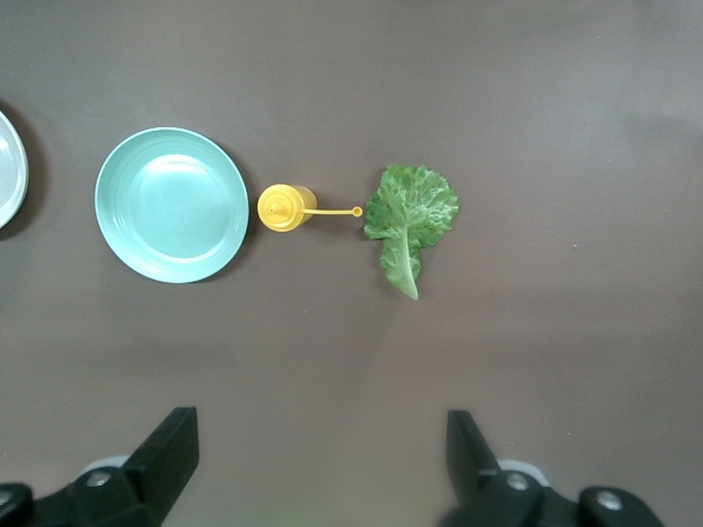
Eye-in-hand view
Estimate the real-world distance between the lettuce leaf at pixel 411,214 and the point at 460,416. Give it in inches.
16.8 in
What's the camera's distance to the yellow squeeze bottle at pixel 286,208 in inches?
16.5 in
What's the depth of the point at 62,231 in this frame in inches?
22.7 in
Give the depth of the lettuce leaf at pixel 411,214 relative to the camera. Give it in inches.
21.6 in
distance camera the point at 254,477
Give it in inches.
25.2 in
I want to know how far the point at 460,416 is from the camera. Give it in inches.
5.5 in
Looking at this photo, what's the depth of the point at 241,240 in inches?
21.7 in
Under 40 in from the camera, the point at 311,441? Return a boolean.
true
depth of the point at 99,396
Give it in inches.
24.4 in
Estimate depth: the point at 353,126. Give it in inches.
21.7 in
